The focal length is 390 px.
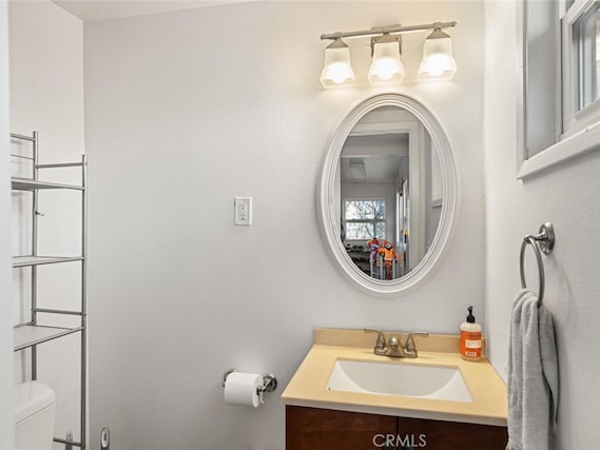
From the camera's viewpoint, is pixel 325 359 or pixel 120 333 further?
pixel 120 333

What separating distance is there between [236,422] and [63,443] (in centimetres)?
74

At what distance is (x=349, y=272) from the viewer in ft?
5.31

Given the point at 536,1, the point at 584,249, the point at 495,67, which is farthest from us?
the point at 495,67

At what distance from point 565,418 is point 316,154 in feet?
4.05

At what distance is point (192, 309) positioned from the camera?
5.95 feet

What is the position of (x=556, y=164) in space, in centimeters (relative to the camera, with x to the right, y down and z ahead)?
(54, -13, 80)

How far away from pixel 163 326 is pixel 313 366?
0.82 metres

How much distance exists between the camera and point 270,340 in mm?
1715

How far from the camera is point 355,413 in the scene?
1.14 metres

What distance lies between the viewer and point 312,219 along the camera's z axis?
167 cm

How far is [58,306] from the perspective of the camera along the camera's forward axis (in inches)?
70.8

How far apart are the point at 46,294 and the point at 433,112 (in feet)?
6.05

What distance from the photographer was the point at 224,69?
1.78 meters

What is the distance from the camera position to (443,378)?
4.61ft

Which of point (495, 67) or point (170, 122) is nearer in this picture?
point (495, 67)

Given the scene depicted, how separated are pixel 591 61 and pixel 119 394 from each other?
2.23m

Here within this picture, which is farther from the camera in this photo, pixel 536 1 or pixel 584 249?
pixel 536 1

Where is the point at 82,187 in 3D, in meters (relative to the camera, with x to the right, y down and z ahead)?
(-0.92, -0.16, 1.65)

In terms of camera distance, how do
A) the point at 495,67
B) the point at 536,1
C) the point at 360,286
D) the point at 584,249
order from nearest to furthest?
the point at 584,249
the point at 536,1
the point at 495,67
the point at 360,286

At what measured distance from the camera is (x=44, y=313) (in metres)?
1.73

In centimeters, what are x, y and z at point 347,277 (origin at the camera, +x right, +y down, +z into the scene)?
(20, 22, 162)

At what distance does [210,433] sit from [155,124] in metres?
1.47
